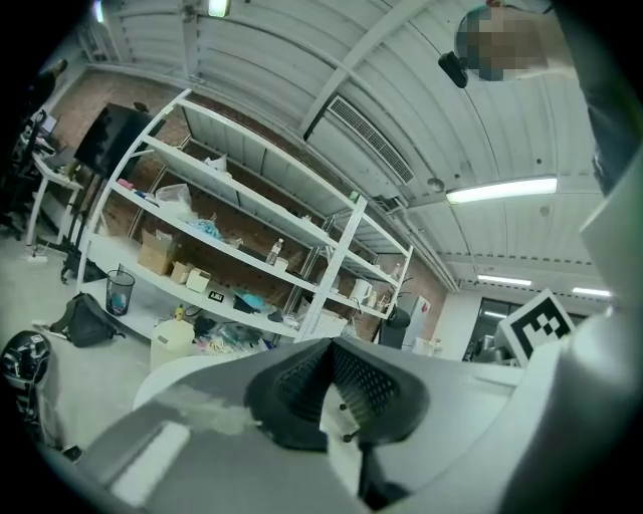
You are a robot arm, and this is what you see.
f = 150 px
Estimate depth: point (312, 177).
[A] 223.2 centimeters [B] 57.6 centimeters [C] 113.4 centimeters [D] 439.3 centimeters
C
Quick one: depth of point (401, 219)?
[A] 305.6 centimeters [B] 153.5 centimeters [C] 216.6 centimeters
C
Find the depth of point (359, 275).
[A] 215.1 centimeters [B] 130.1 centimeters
A
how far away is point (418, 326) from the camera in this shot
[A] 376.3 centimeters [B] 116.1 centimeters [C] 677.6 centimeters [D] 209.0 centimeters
D
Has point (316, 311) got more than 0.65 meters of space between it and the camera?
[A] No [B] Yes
B
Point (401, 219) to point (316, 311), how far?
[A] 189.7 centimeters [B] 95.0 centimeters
A
